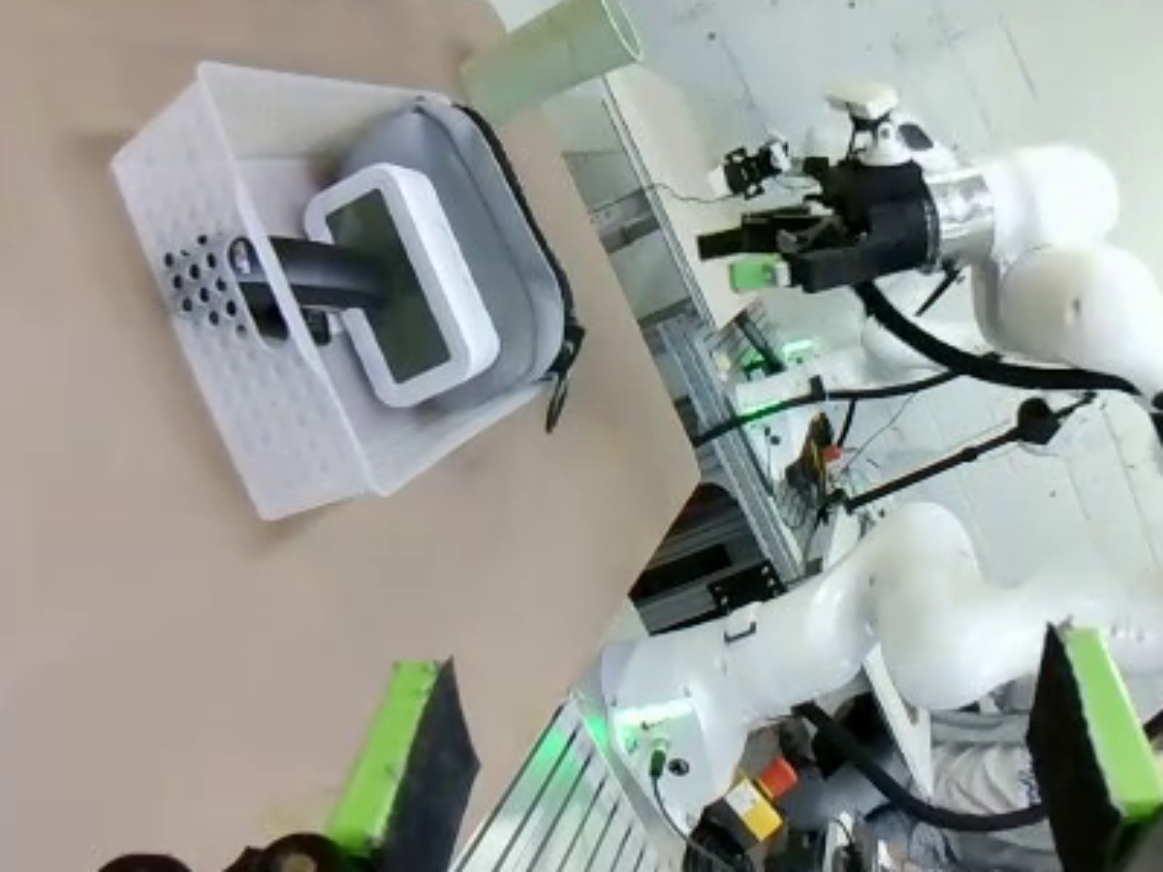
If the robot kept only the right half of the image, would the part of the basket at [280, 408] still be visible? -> no
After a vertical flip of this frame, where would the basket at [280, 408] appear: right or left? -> left
